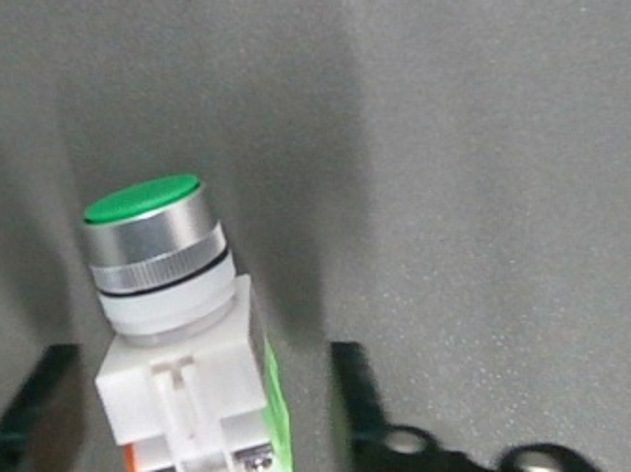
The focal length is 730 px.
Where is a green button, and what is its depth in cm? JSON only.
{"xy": [131, 202], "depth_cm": 14.3}
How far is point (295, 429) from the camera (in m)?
0.178
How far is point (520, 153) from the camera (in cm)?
16.5
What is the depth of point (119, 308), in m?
0.142
